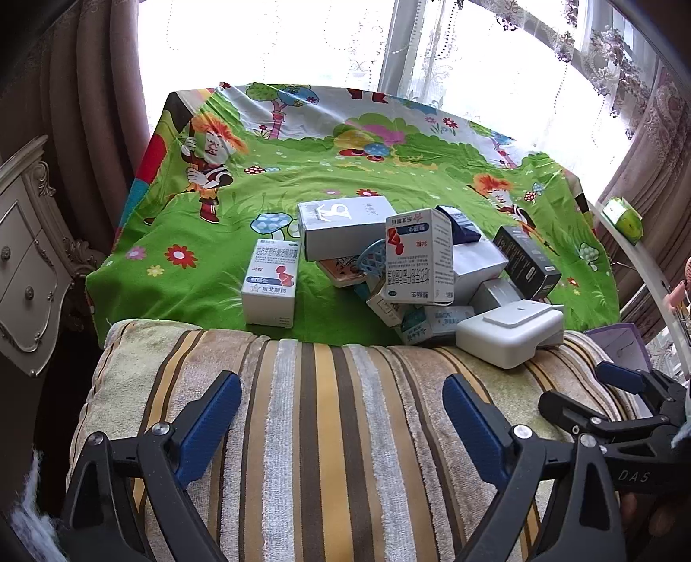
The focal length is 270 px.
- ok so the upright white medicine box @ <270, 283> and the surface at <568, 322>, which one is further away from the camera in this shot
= surface at <568, 322>
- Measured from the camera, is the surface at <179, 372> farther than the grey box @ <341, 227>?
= No.
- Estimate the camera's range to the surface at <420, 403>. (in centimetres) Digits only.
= 12.1
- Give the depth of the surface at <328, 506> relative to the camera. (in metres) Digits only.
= 0.077
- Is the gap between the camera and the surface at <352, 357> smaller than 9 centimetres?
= No.
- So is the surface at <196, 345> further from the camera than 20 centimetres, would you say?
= No.
